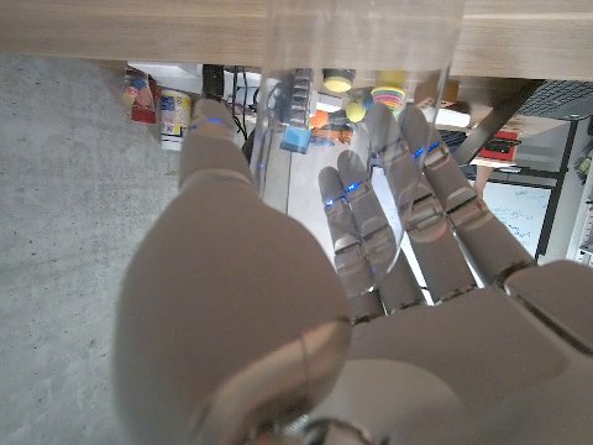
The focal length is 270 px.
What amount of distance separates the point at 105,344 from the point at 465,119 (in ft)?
4.84

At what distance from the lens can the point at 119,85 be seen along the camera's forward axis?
1.08m

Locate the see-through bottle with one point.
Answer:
(355,56)

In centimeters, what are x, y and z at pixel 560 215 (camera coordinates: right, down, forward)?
(177.4, -4.6, 159.5)

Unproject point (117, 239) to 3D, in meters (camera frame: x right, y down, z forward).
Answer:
(-0.650, 0.061, 1.136)

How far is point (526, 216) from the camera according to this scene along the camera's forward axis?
1611mm

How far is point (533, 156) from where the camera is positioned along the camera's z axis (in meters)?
1.63

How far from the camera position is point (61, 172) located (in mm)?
950

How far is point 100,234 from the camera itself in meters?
1.08

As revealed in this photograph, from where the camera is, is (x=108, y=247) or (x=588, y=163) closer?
(x=108, y=247)

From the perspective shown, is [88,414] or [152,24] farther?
[88,414]

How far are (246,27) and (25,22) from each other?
42.8cm

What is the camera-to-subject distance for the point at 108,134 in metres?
1.06

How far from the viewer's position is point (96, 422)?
114.7 centimetres

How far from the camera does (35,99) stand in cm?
87.9

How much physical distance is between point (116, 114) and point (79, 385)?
885 millimetres

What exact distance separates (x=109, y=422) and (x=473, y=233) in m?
1.55

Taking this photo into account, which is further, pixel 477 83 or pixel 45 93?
pixel 45 93
